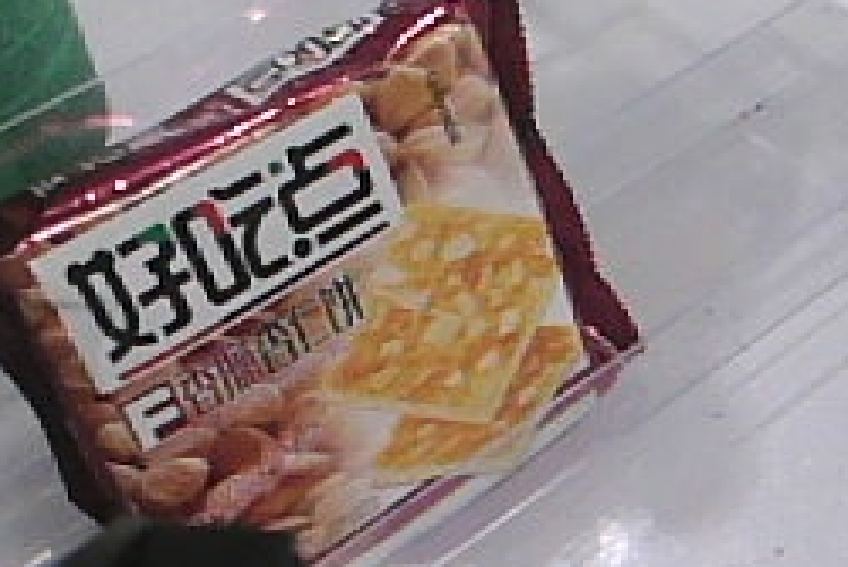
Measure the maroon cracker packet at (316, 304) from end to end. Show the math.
Actual size ≈ 13.7 cm
Edge pixels: (51, 449), (557, 173)
Size in the image = √((557 - 51)² + (449 - 173)²) = 576 px
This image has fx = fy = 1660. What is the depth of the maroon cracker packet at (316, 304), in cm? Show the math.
Distance from the camera = focal length · actual size / size in the image = 1660 · 13.7 / 576 = 39.5 cm
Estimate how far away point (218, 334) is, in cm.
36.8
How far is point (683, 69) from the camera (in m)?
0.565
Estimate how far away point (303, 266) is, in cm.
37.6
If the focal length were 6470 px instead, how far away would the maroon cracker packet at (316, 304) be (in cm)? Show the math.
Distance from the camera = focal length · actual size / size in the image = 6470 · 13.7 / 576 = 153.9 cm
